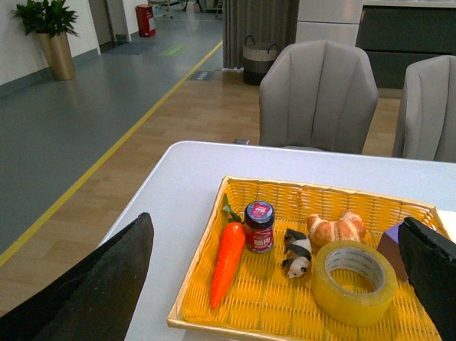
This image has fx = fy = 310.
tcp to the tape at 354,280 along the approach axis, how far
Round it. 23cm.
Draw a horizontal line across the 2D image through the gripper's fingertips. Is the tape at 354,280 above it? No.
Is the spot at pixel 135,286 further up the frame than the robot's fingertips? No.
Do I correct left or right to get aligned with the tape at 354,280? Right.
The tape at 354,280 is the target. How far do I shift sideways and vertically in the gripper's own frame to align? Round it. Right: 16cm / down: 32cm.
